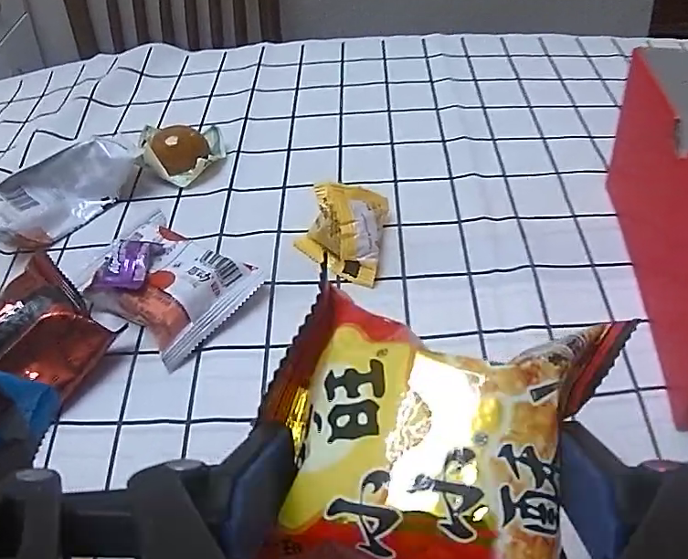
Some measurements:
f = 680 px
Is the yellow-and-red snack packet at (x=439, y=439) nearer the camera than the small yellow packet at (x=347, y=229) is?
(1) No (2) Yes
2
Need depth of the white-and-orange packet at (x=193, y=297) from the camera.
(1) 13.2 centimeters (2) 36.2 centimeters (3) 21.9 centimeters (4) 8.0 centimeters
2
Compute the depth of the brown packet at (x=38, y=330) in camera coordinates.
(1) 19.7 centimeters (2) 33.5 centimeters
2
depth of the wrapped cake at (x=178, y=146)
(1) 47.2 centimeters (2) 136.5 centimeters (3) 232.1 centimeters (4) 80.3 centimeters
1
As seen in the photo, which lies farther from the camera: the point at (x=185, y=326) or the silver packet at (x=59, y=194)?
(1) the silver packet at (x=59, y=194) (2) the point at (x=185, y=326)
1
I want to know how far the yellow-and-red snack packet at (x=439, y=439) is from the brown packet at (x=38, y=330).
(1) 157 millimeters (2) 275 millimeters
2
